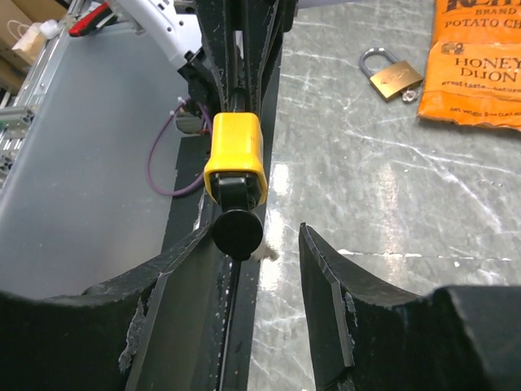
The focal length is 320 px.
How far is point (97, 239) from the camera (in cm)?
52.8
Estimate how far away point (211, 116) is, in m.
0.543
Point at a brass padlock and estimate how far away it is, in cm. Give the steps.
Position in the image: (399, 77)
Opposite edges: (377, 89), (405, 61)
Size in pixels = √((405 − 377)² + (89 − 61)²) = 40 px
Actual size ≈ 6.7 cm
Distance = focal length × actual size / size in pixels = 320 × 6.7 / 40 = 53.6 cm
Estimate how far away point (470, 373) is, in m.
0.030
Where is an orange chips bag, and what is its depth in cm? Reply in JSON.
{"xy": [473, 81], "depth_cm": 46.9}
